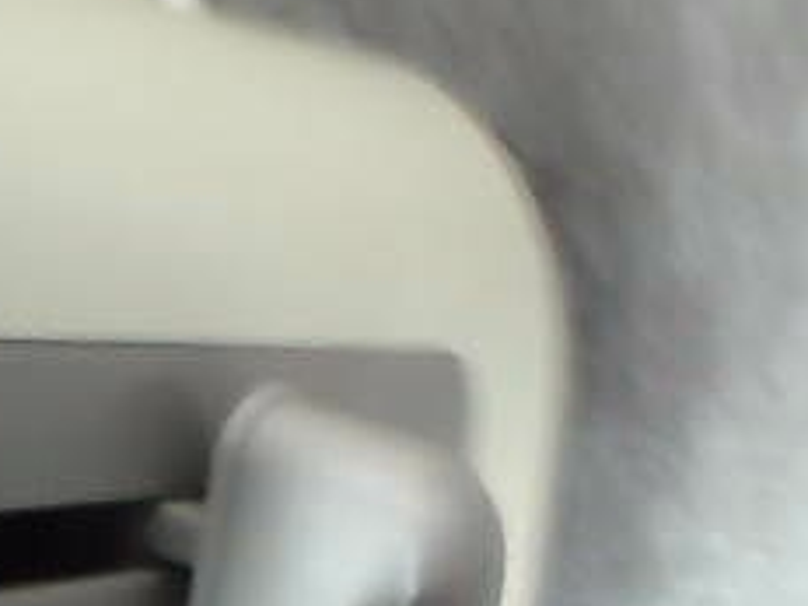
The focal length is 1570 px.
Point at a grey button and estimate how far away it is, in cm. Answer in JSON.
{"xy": [334, 544], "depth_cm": 14.2}
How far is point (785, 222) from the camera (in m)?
0.206
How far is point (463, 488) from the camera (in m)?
0.145
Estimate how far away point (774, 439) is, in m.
0.209
